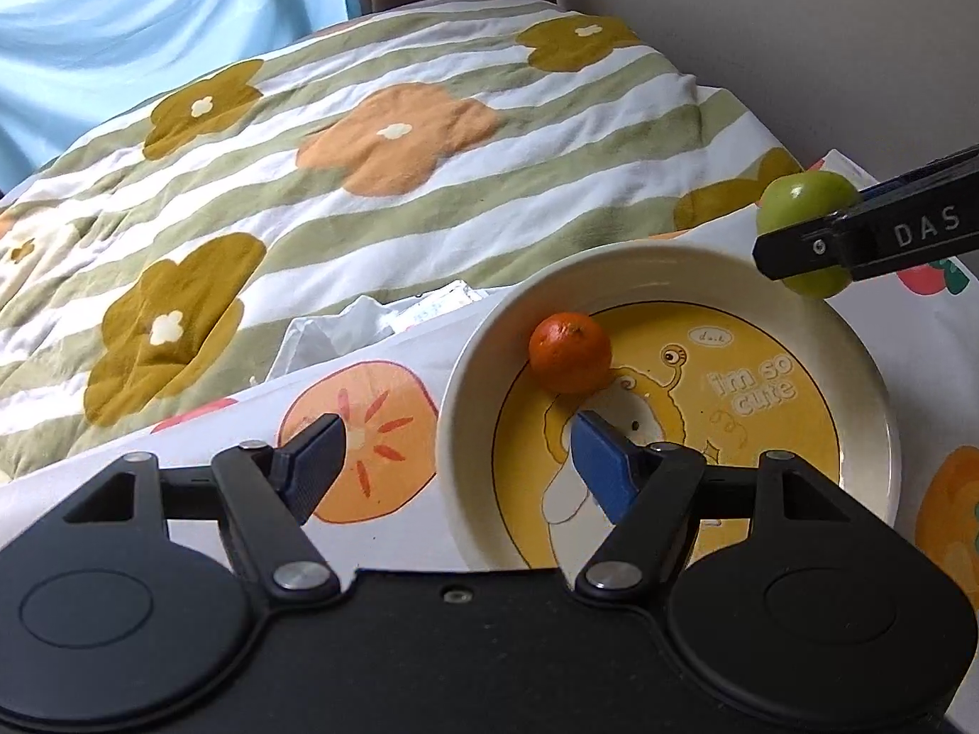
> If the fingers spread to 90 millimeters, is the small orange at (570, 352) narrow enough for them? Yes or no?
Yes
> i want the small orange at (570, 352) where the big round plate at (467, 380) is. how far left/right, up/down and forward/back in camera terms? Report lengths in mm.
Left 44 millimeters; down 11 millimeters; back 3 millimeters
